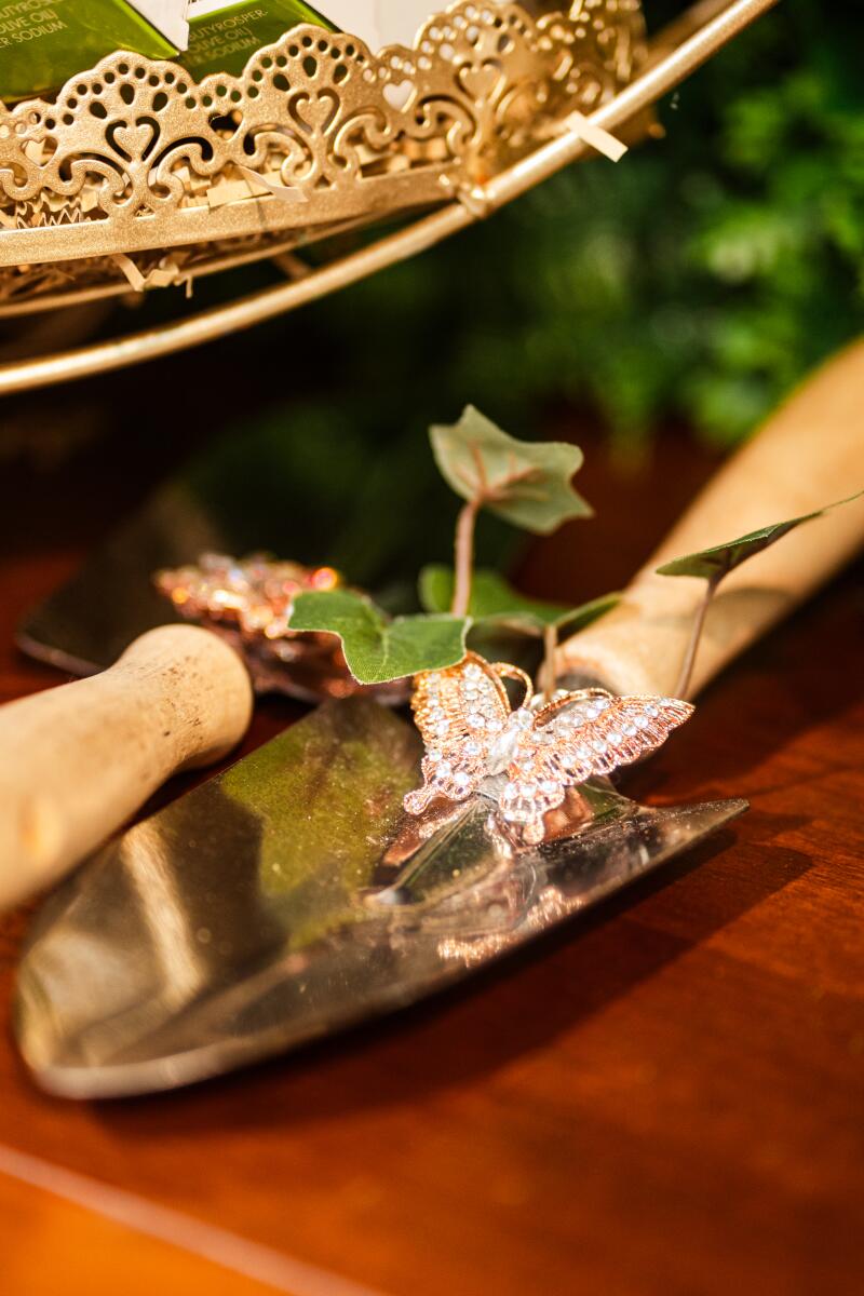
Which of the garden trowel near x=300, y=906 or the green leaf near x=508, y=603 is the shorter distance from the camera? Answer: garden trowel
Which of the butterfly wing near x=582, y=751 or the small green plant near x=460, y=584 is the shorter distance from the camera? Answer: butterfly wing
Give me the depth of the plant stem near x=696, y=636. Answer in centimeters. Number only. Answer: 35.5
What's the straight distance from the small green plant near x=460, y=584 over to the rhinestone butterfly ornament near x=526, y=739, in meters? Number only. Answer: 0.057
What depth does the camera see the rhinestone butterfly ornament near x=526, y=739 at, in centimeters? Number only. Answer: 32.7
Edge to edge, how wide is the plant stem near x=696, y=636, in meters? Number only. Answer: 0.002
